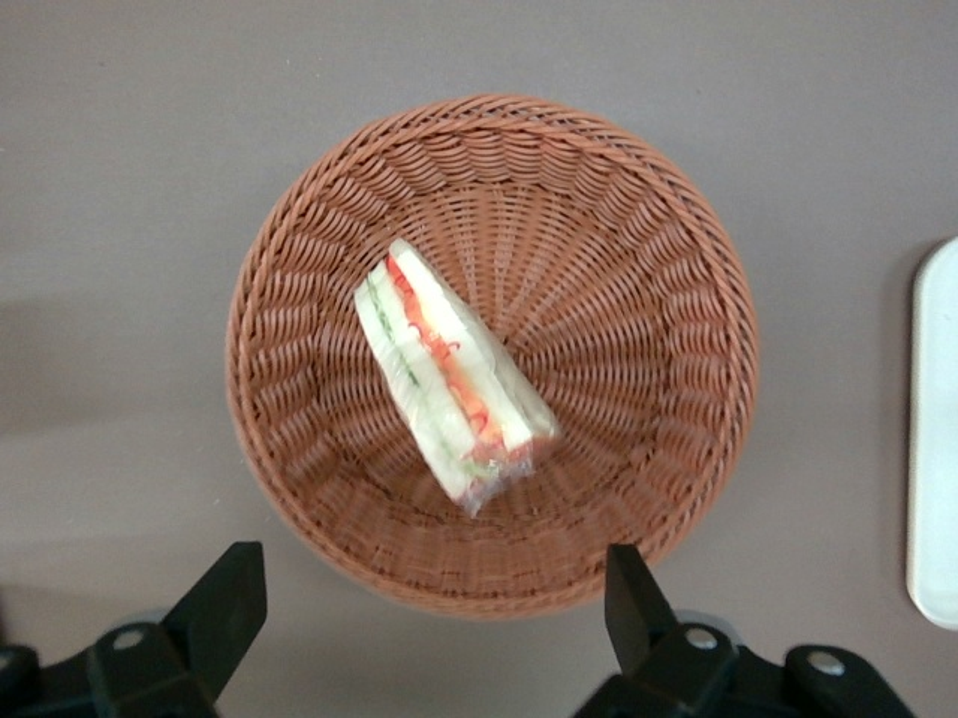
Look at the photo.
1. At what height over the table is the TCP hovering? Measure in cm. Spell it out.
twenty-two centimetres
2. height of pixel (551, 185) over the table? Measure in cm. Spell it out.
two centimetres
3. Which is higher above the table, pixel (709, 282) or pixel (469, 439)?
pixel (469, 439)
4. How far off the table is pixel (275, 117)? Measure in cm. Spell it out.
zero centimetres
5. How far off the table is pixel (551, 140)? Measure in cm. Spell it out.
five centimetres
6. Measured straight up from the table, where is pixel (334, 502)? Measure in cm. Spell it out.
three centimetres
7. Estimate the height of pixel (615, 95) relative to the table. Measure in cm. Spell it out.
zero centimetres
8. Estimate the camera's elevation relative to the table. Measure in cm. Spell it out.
thirty-seven centimetres
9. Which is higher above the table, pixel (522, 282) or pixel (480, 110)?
pixel (480, 110)
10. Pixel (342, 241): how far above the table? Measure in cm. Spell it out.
two centimetres
